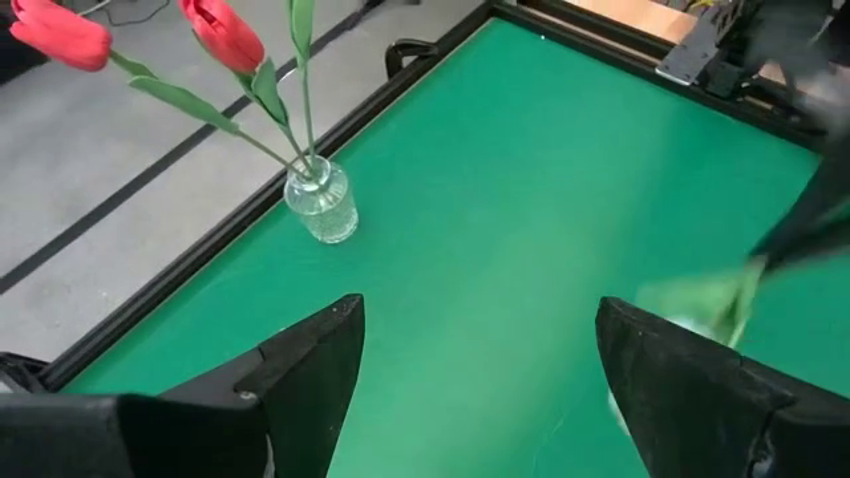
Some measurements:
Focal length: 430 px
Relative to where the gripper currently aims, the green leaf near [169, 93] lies eight inches to the left and two inches up.
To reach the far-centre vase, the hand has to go left.
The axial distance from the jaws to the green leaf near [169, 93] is nine inches.
